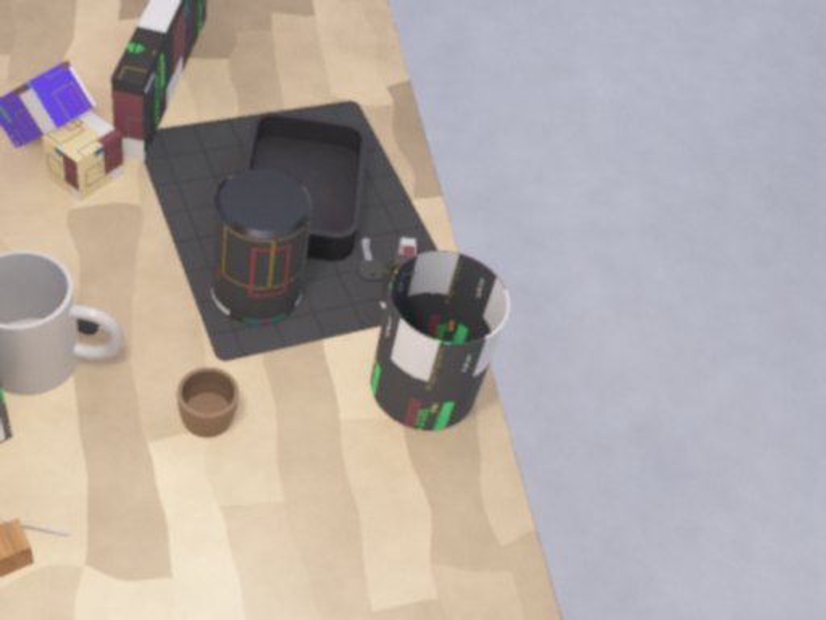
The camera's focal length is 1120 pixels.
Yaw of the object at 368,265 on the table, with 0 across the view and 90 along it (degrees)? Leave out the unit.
80
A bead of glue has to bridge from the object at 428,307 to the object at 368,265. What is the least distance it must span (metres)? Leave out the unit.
0.057
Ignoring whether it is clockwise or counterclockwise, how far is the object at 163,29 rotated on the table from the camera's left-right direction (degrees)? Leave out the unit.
82
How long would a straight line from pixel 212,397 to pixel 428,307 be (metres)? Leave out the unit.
0.183
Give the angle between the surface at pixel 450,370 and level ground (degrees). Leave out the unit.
90
